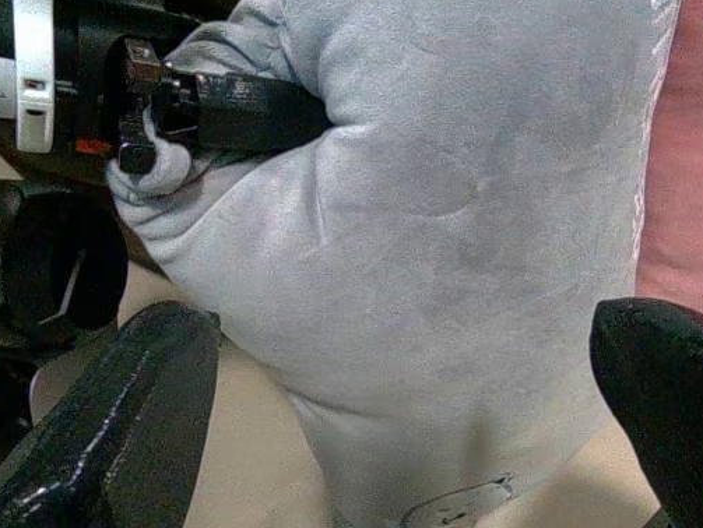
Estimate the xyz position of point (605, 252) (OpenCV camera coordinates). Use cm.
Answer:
(11.4, -0.5, 25.3)

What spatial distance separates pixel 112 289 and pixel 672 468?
1.116ft

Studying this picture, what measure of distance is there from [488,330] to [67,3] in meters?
0.200

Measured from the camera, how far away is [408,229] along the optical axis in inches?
8.23

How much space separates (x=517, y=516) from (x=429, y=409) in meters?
0.225

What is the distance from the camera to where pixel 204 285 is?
239 mm

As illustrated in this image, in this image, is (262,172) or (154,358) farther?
(262,172)

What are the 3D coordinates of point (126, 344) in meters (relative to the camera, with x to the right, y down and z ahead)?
(-0.031, 0.011, 0.078)

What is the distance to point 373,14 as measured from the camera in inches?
7.03

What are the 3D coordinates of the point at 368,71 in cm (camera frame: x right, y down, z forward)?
(0.5, -6.2, 18.4)

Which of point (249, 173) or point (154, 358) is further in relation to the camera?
point (249, 173)

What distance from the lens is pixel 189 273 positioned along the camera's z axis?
23.9 centimetres

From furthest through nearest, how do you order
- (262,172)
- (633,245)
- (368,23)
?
(633,245) > (262,172) > (368,23)

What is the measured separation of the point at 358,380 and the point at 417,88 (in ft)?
0.438

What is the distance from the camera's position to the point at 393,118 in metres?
0.186

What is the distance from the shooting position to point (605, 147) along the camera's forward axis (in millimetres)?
214

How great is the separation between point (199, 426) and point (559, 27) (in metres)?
0.161

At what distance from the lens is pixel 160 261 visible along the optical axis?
0.244 meters

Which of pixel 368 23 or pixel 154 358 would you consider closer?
pixel 154 358

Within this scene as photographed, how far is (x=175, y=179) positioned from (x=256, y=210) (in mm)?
31

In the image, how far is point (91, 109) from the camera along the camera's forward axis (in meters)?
0.199

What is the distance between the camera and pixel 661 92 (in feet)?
0.869

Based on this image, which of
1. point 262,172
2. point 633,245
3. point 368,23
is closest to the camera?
point 368,23
